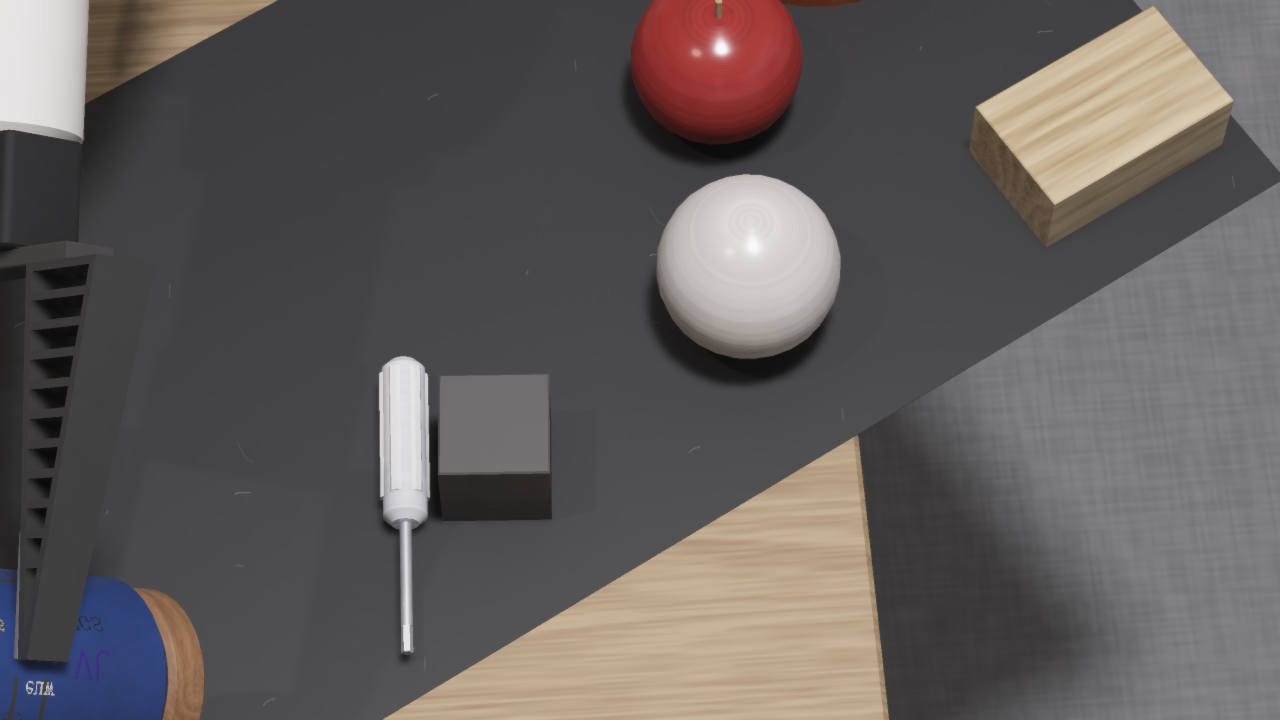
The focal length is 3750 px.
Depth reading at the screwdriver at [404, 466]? ~134 centimeters
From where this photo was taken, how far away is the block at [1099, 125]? ~139 centimeters
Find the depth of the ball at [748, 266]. ~132 centimeters
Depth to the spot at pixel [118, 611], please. ~118 centimeters
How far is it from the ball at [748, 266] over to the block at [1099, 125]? ~15 centimeters
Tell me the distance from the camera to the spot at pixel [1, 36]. ~116 centimeters
